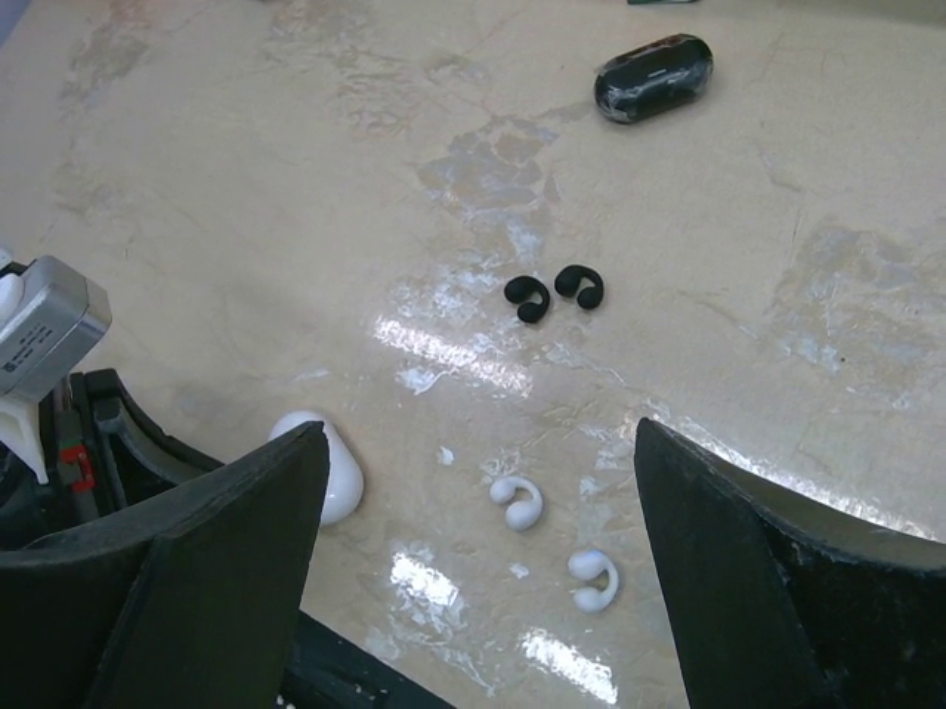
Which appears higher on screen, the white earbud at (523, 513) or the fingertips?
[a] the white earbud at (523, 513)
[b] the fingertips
b
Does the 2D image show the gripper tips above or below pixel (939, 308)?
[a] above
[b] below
b
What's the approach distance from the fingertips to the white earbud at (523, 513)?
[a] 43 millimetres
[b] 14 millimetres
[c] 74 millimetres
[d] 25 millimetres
a
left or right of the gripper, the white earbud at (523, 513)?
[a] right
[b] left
a
